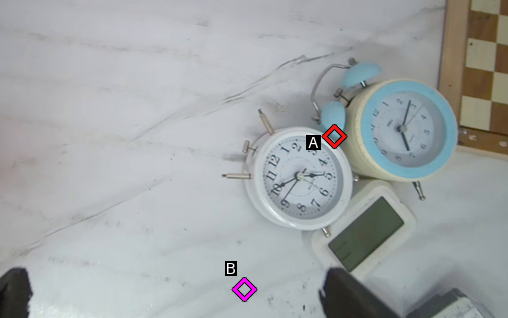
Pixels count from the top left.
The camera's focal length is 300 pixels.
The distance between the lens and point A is 29.8 cm.
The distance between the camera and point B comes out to 32.3 cm.
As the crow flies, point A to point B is 16.2 cm.
